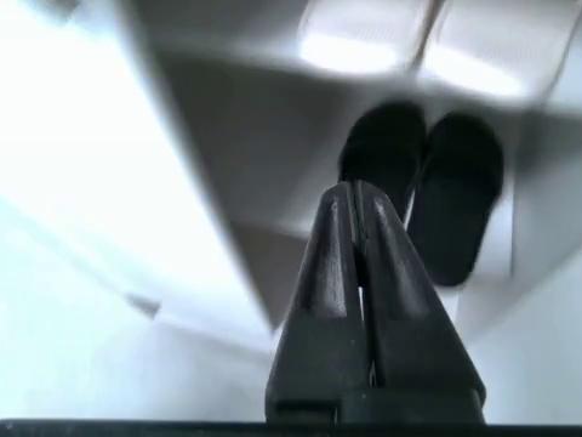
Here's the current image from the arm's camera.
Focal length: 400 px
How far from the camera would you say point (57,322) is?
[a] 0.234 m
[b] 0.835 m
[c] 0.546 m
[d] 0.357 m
b
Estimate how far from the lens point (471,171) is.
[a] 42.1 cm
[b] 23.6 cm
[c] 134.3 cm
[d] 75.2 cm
a
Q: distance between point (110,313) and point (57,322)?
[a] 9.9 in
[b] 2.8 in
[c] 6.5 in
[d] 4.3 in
d
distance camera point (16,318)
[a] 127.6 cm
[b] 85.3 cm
b
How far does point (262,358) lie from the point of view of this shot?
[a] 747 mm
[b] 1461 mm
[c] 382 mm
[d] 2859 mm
a
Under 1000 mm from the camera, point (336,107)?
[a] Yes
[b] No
a
